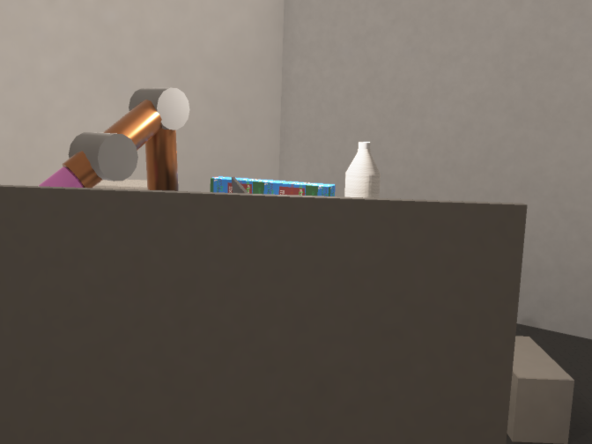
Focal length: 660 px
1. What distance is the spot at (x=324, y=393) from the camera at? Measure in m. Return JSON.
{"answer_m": 0.93}
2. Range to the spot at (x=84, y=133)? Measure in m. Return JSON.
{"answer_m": 1.28}
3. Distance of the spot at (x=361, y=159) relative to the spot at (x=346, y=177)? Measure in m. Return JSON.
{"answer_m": 0.06}
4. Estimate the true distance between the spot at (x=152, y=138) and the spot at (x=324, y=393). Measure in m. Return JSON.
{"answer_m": 0.74}
